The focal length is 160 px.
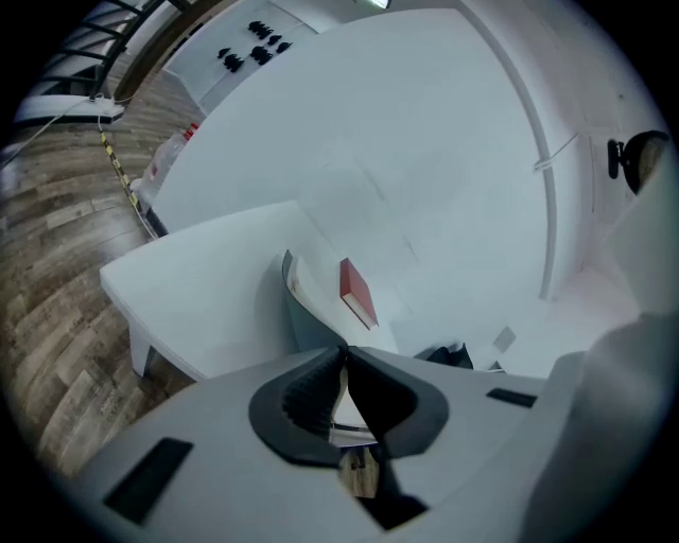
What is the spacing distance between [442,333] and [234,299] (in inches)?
47.09

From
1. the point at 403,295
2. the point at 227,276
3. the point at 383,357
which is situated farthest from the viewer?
the point at 403,295

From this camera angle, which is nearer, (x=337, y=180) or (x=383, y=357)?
(x=383, y=357)

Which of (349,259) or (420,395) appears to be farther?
(349,259)

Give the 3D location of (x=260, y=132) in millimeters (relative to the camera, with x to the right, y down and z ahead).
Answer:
(-296, -523, 451)

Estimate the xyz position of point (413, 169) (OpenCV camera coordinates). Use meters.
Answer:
(0.283, -0.391, 0.521)

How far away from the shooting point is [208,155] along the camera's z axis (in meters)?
0.47

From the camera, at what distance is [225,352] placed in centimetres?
11.4

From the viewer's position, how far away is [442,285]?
0.76 metres

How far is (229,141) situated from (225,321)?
2.383 ft

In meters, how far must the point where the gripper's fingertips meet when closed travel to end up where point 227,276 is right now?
0.15

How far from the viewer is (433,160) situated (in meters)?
0.50

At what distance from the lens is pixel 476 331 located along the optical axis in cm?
96.0

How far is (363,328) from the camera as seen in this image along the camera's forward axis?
45.8 centimetres

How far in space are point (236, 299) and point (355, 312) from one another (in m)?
0.36

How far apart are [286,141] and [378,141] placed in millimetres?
333

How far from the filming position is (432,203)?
0.58 metres

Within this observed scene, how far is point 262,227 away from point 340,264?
37.7 centimetres

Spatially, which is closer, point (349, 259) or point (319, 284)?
point (319, 284)

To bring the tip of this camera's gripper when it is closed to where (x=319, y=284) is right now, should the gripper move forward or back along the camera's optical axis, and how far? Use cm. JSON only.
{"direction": "forward", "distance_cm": 25.4}

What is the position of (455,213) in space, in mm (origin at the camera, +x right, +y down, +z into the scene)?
(511, -252, 592)

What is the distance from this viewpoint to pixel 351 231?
0.63 m

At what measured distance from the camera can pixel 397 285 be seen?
0.75 metres

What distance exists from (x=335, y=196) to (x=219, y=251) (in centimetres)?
50.1

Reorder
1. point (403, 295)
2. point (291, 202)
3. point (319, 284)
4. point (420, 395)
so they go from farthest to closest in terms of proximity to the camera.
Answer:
point (403, 295)
point (291, 202)
point (319, 284)
point (420, 395)

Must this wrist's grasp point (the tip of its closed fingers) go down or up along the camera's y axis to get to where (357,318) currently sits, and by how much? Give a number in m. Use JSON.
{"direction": "down", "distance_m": 0.087}

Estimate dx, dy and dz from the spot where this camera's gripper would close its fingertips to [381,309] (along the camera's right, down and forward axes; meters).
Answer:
(0.212, 0.148, 0.702)
